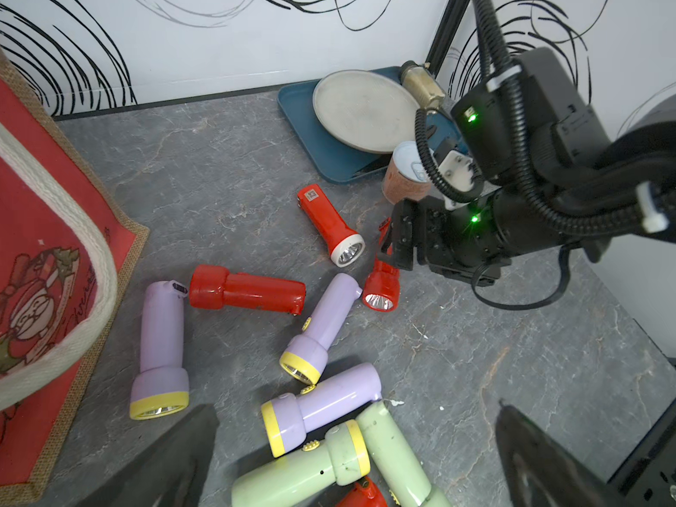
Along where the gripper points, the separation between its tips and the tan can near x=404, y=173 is 35.4 centimetres.
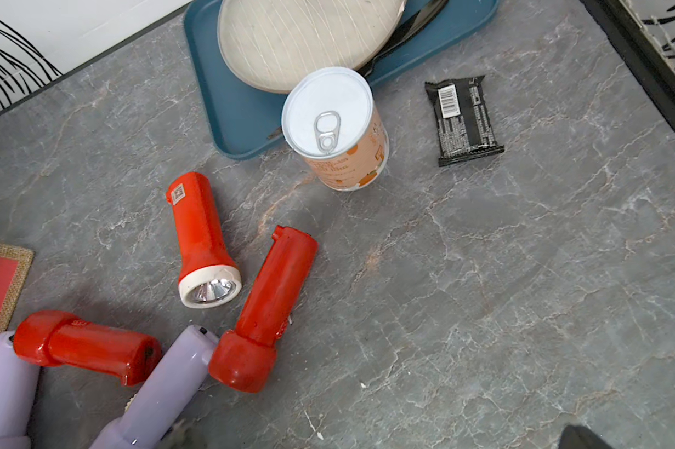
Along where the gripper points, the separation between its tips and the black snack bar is 25.6 centimetres.
